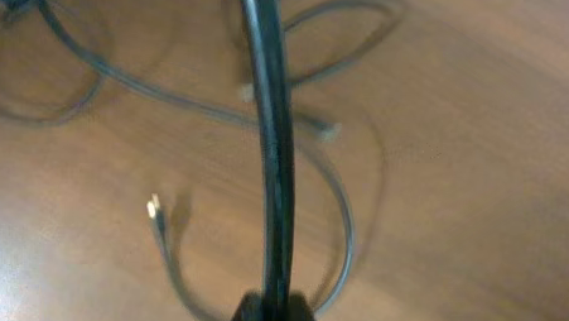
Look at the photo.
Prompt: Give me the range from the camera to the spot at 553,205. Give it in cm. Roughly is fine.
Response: 40 centimeters

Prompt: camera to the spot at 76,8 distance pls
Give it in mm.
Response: 397 millimeters

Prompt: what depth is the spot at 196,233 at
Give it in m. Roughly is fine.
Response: 0.37 meters

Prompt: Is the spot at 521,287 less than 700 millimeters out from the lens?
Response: yep

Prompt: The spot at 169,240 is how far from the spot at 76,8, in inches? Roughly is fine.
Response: 10 inches

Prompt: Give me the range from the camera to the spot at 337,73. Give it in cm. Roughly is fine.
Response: 40 centimeters

